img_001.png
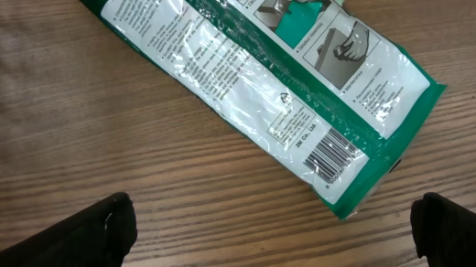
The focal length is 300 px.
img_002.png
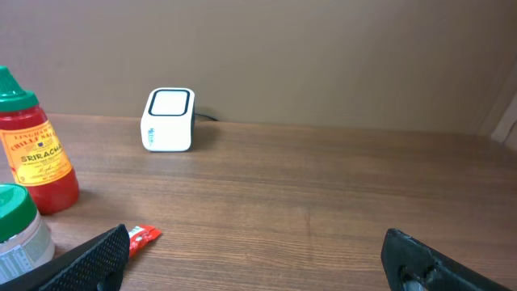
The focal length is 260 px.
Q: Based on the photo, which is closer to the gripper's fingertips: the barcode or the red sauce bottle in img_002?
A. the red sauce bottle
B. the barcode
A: B
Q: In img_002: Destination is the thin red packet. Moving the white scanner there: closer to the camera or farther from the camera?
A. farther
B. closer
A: B
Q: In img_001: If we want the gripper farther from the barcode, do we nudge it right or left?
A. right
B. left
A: B
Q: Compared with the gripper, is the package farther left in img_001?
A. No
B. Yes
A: A
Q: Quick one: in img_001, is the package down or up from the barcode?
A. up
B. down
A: A
